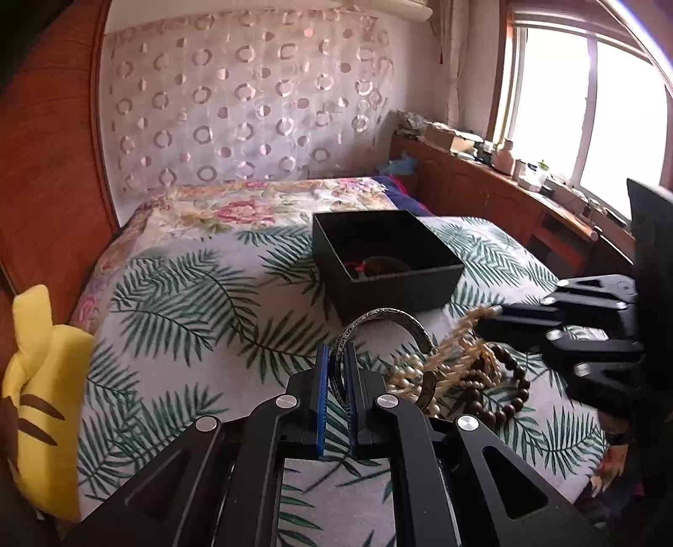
What is the depth value of the spot at (281, 203) in inches? No need to be exact. Number only.
=> 45
In this picture, how far from the camera is the spot at (149, 155) in inches? No need to be exact. Number only.
=> 55
What's the 3D distance the spot at (173, 300) to the spot at (123, 254) in inches? No need to be exact. Number only.
=> 27
Along the viewing direction, how far away is the spot at (173, 300) in inches? No need to be exact. Number only.
=> 10
Next, the distance between the spot at (287, 299) and the spot at (149, 155). Give it in inches. No need to be exact. Number only.
=> 81
